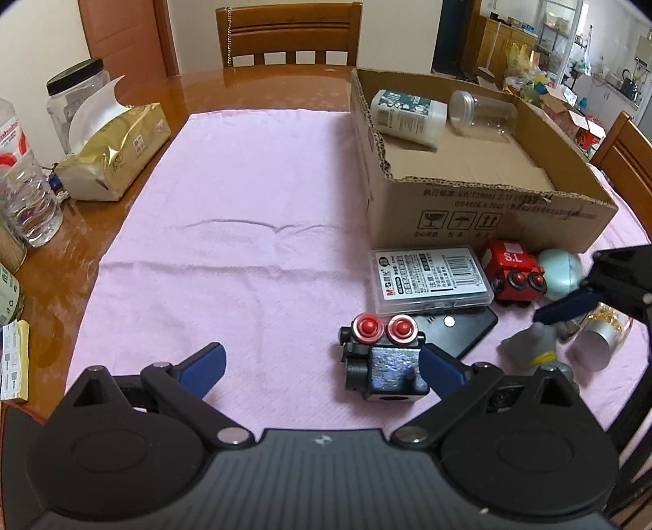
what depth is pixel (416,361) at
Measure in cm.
15.8 cm.
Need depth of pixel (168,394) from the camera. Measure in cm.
7.5 cm.
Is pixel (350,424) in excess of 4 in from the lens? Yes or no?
Yes.
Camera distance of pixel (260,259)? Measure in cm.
22.9 cm.
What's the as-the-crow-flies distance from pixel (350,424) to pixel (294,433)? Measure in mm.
122 mm.
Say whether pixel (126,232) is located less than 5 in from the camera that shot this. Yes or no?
No.
